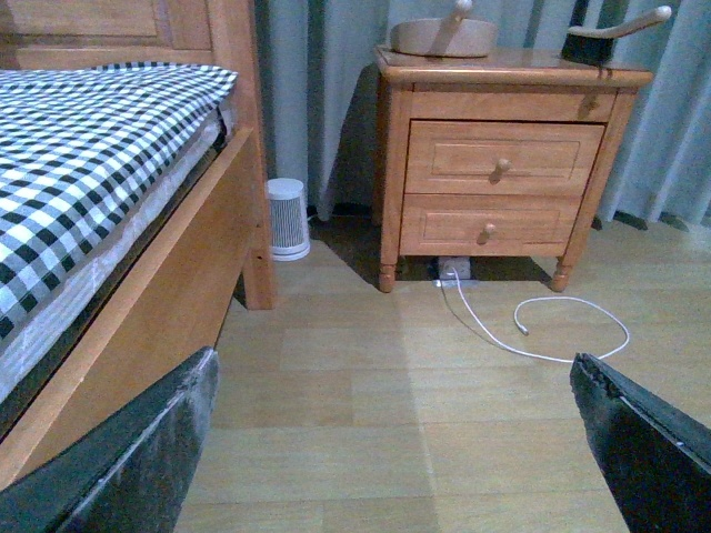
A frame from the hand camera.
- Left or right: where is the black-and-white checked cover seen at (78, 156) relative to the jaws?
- left
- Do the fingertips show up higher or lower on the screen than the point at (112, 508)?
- higher
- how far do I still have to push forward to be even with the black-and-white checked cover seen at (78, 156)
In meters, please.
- roughly 0.279 metres
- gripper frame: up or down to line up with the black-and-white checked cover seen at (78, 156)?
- down
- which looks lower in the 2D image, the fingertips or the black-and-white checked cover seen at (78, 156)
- the fingertips
